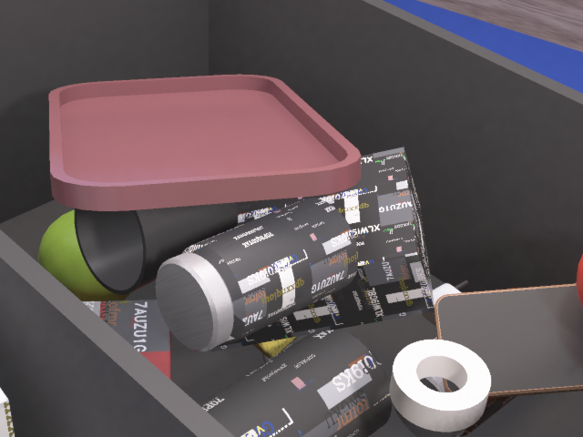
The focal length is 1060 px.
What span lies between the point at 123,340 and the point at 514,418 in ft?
1.220

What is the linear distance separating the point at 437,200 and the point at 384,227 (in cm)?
18.9

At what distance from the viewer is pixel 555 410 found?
0.793 m

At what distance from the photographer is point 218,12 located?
3.253ft

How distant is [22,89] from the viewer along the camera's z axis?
2.927 ft

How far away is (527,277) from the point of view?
2.724 ft

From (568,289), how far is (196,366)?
0.287 m

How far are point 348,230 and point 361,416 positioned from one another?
0.142 m

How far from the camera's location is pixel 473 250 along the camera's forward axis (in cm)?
86.4

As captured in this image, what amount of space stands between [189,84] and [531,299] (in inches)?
13.37

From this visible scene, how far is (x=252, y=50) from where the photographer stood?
0.976 meters

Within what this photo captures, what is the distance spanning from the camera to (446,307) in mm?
707

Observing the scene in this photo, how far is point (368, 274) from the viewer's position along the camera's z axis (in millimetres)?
686

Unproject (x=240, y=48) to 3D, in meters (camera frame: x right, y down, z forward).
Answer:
(-0.047, -0.159, 0.988)

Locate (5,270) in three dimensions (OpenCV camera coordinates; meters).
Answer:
(-0.155, 0.028, 0.571)

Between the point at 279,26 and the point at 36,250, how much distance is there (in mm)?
289

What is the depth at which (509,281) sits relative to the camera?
33.35 inches

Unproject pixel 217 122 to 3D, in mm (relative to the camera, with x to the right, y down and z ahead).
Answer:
(-54, -70, 770)
